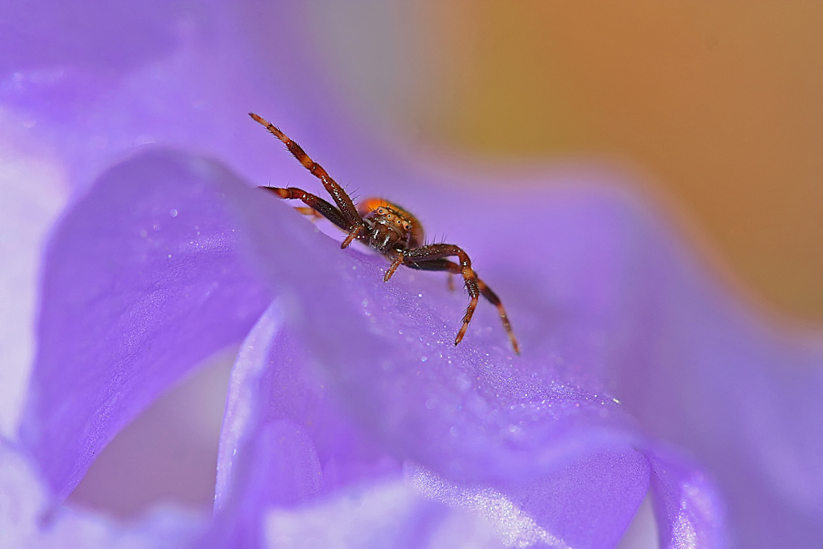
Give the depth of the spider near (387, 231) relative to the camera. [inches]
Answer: roughly 2.1in
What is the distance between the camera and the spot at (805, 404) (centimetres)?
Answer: roughly 5.6cm
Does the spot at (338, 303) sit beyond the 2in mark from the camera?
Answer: no
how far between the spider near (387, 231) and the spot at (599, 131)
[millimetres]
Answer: roughly 21mm
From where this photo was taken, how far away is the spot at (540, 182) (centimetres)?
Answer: roughly 7.0cm
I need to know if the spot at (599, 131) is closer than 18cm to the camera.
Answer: yes
